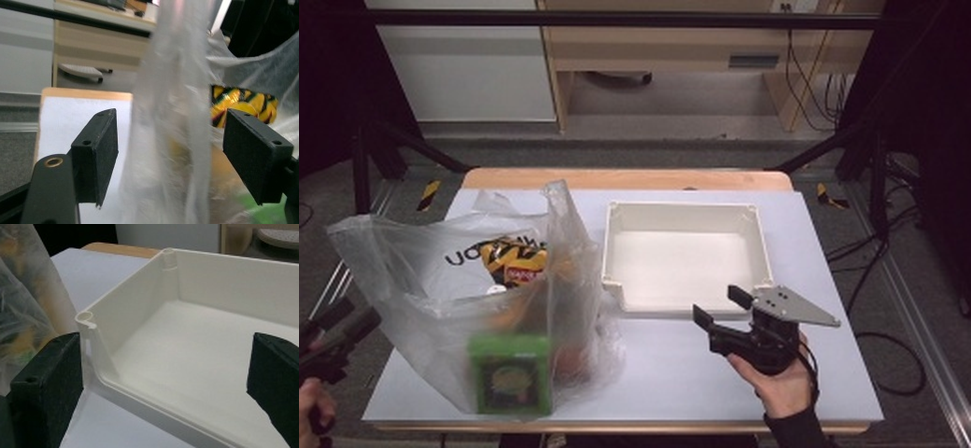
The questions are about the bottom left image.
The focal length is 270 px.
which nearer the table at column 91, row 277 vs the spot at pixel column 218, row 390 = the spot at pixel column 218, row 390
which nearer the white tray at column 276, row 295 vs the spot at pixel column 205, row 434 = the spot at pixel column 205, row 434
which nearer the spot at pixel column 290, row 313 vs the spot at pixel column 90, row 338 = the spot at pixel column 90, row 338
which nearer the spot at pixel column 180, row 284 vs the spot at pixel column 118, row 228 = the spot at pixel column 180, row 284
